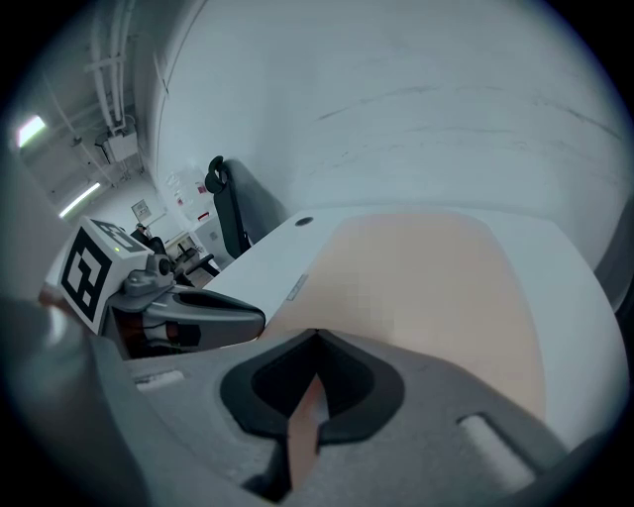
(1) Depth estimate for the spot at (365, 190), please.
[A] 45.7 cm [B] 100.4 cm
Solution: [A] 45.7 cm
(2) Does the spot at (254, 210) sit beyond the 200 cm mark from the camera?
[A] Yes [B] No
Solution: [B] No
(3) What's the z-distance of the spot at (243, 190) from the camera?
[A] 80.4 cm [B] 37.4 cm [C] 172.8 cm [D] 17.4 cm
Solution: [A] 80.4 cm
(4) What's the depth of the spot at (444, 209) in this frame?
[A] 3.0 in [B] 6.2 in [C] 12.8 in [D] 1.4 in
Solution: [C] 12.8 in
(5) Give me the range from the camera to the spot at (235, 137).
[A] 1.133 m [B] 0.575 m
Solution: [B] 0.575 m
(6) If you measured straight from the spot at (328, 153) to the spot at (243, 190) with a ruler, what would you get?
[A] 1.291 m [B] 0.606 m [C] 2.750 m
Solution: [B] 0.606 m
